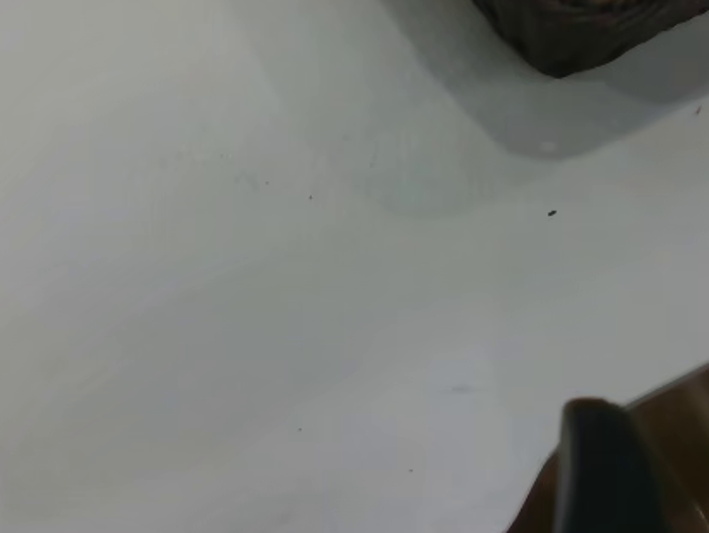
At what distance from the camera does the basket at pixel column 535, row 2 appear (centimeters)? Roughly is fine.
39 cm
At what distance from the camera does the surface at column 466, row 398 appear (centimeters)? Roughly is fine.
43 cm
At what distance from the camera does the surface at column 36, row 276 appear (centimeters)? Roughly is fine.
46 cm
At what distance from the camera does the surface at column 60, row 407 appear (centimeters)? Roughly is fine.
44 cm
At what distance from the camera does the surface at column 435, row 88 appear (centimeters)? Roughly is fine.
48 cm
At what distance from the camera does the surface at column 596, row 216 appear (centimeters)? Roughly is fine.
46 cm
